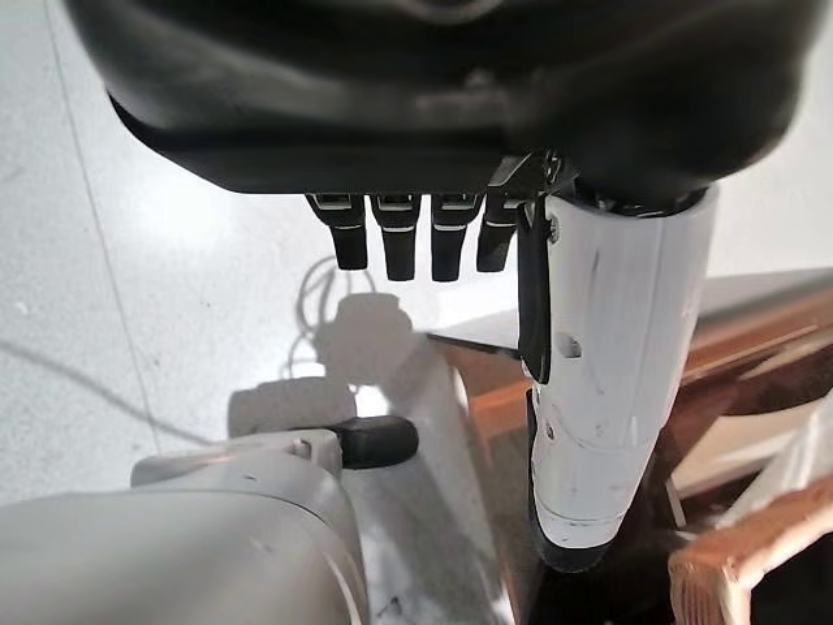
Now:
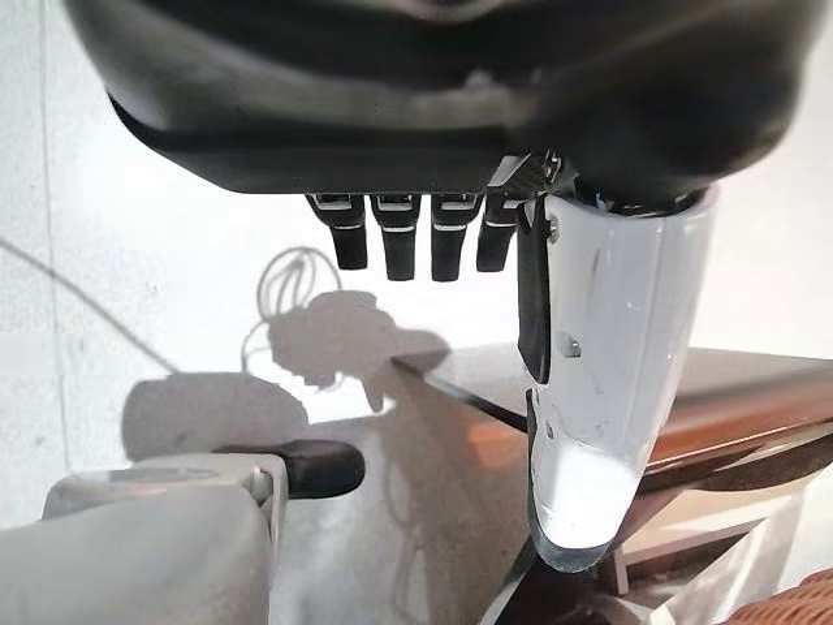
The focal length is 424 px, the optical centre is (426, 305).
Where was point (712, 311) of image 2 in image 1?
[735, 241]
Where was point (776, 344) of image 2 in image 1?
[805, 263]
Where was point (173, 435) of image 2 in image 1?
[247, 428]
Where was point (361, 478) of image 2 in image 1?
[416, 444]
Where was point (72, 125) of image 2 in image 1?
[109, 168]
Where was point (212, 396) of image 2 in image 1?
[274, 390]
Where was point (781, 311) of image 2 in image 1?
[807, 230]
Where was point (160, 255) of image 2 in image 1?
[207, 272]
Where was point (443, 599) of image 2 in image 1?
[508, 543]
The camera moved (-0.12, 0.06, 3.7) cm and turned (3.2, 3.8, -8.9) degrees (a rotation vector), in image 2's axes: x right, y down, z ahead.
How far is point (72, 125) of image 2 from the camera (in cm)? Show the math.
Same point in image 1: (109, 168)
Lens distortion: small
With the camera's turn undone = (109, 168) rotated by (-3.2, -3.8, 8.9) degrees = (95, 137)
Disparity in x = 95 - 72 = 23 px
Pixels from centre = 95 - 426 = -331 px
Depth = (focal length * move right - pixels from centre * move ahead) / disparity = (424 * (-0.12) - (-331) * 3.7) / 23 = (-50.88 - (-1224.7)) / 23 = 1173.82 / 23 = 51.0 cm
